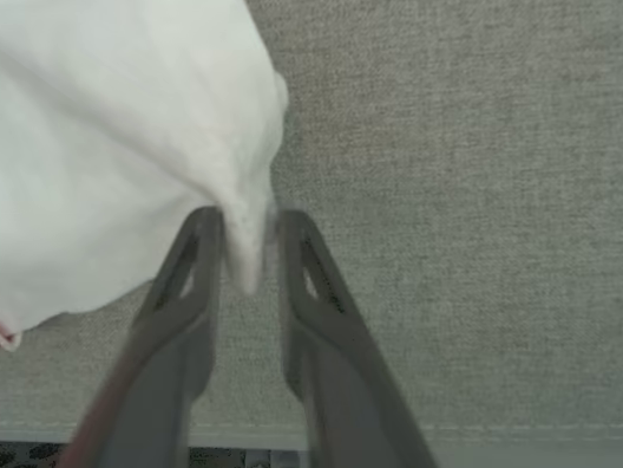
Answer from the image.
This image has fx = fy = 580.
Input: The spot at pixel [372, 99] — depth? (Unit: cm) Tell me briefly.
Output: Approximately 14.6 cm.
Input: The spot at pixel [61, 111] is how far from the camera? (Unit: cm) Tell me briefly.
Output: 11.6 cm from the camera.
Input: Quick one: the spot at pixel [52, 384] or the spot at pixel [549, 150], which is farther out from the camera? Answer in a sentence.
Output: The spot at pixel [52, 384] sits farther back.
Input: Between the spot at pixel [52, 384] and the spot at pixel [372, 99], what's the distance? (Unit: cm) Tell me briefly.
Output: Just about 12.7 cm.
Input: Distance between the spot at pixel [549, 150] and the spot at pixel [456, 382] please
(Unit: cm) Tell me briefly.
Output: Approximately 6.7 cm.
